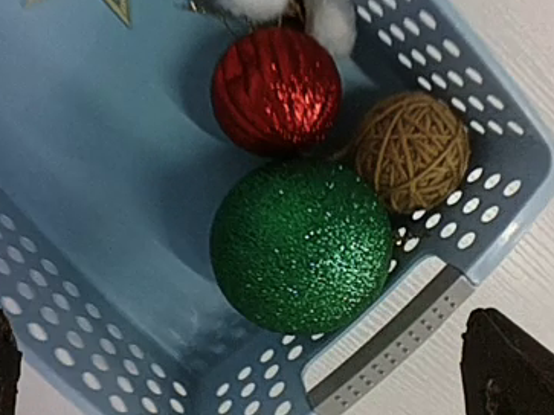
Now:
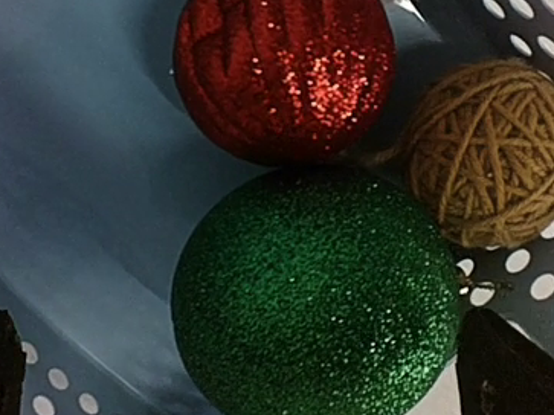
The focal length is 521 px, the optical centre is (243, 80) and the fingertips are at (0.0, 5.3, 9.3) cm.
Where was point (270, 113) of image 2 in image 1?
[274, 119]
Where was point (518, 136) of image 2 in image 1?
[418, 132]
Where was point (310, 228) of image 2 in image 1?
[298, 182]
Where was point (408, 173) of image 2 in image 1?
[355, 163]
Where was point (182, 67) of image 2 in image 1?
[219, 97]
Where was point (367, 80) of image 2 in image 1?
[325, 101]
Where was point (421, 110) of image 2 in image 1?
[361, 125]
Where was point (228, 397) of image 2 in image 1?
[248, 294]
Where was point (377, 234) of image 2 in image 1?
[338, 187]
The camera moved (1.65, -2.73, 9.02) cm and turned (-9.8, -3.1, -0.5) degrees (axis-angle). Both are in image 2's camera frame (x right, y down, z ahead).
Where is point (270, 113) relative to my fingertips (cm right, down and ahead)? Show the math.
In image 1: (274, 119)
Lens distortion: small
With the camera's turn undone = (274, 119) rotated by (9.8, 3.1, 0.5) degrees = (303, 30)
Parallax in y = 30 - 113 = -83 px
Pixels from centre = 30 - 80 = -50 px
Depth = (focal length * move down - pixels from centre * move ahead) / parallax = (521 * (-2.73) - (-50) * 9.02) / (-83) = (-1422.33 - (-451)) / (-83) = -971.33 / (-83) = 11.7 cm
Right of the camera = (x - centre x) * depth / focal length = (270 - 243) * 11.7 / 521 = 0.6 cm
Down from the camera = (y - centre y) * depth / focal length = (113 - 80) * 11.7 / 521 = 0.7 cm
From the fingertips = (right, down, depth) - fingertips = (0.6, 0.7, 11.7) - (0.0, 5.3, 9.3) = (0.6, -4.6, 2.4) cm
Between the fingers? no
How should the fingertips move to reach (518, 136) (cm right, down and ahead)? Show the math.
In image 1: (418, 132)
Lens distortion: significant, but it mostly cancels in the depth
With the camera's turn undone = (418, 132) rotated by (9.8, 3.1, 0.5) degrees = (449, 44)
Parallax in y = 44 - 136 = -92 px
Pixels from centre = 44 - 80 = -36 px
Depth = (focal length * move down - pixels from centre * move ahead) / parallax = (521 * (-2.73) - (-36) * 9.02) / (-92) = (-1422.33 - (-324.72)) / (-92) = -1097.61 / (-92) = 11.9 cm
Right of the camera ≈ 6.9 cm
Down from the camera ≈ 1.4 cm
From the fingertips = (right, down, depth) - fingertips = (6.9, 1.4, 11.9) - (0.0, 5.3, 9.3) = (6.9, -3.9, 2.6) cm
Between the fingers? no
